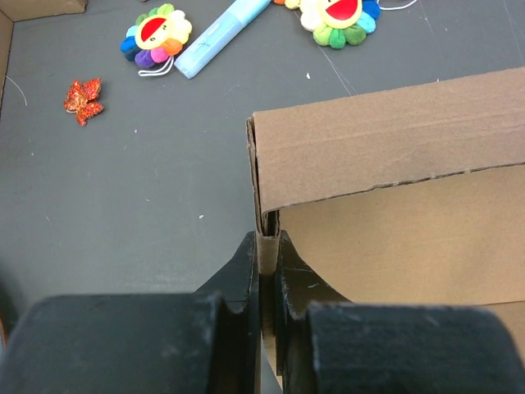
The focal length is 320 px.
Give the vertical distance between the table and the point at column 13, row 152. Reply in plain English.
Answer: The point at column 13, row 152 is 0.0cm above the table.
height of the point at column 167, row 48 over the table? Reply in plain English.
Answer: The point at column 167, row 48 is 1.8cm above the table.
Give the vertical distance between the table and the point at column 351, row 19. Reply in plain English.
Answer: Measured up from the table, the point at column 351, row 19 is at 1.5cm.
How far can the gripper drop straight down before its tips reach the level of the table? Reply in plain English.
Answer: The fingertips are 11.4cm off the table.
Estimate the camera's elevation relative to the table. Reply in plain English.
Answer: The lens's height over the table is 26.3cm.
